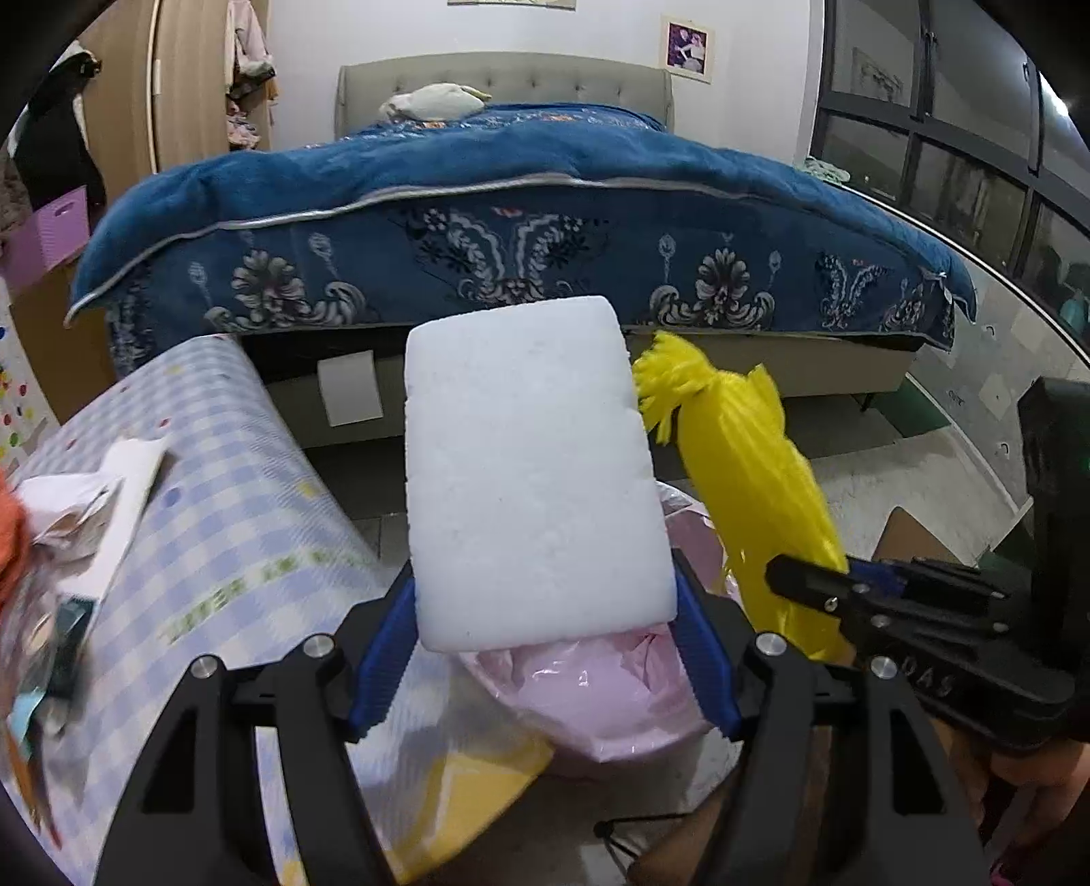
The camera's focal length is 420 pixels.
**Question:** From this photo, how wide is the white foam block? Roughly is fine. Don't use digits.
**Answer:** Seven centimetres

